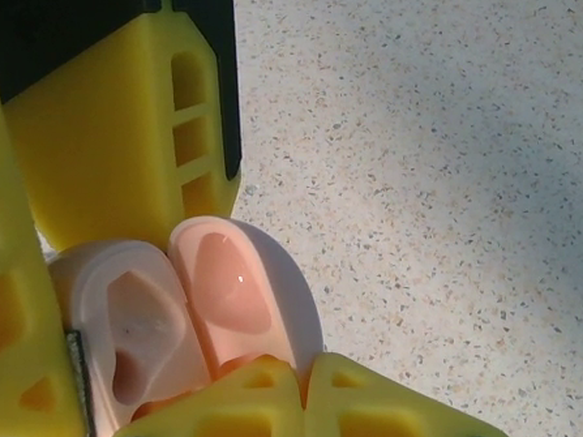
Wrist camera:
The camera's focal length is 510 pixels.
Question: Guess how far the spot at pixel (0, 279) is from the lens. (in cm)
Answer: around 6.7 centimetres

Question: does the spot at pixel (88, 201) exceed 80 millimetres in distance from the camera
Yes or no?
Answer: yes

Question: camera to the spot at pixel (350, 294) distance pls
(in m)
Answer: around 0.297 metres

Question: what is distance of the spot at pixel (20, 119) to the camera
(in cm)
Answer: around 10.0 centimetres

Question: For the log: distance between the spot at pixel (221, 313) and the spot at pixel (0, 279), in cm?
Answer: around 4.0 centimetres

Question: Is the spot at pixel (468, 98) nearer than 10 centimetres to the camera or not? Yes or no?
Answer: no

